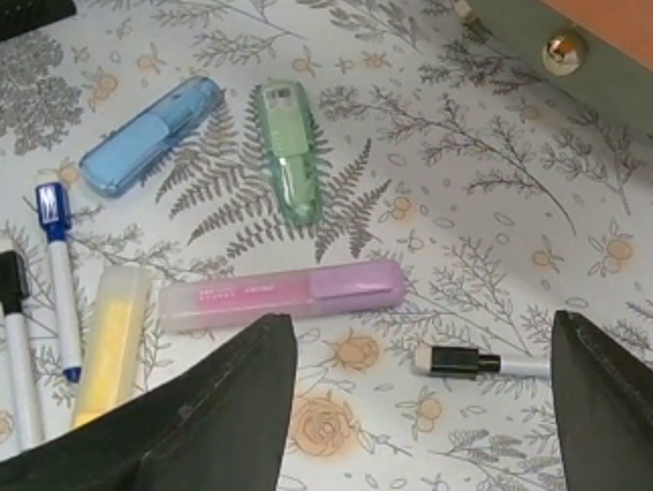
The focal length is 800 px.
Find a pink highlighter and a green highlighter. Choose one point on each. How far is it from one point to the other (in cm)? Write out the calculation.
Pink highlighter: at (213, 303), depth ≈ 38.3 cm
Green highlighter: at (280, 100), depth ≈ 43.1 cm
Offset in the image plane ≈ 10.8 cm
Depth offset = 43.1 − 38.3 = 4.8 cm
Straight-line distance = √(offset in the image plane² + depth offset²) = √(10.8² + 4.8²) = 11.8 cm
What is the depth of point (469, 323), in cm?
39.8
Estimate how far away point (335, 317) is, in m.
0.396
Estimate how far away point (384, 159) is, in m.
0.435
